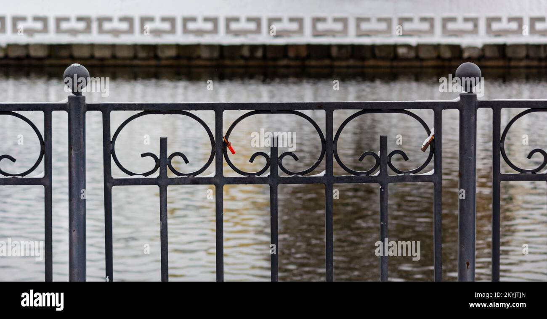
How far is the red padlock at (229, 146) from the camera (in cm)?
751.2
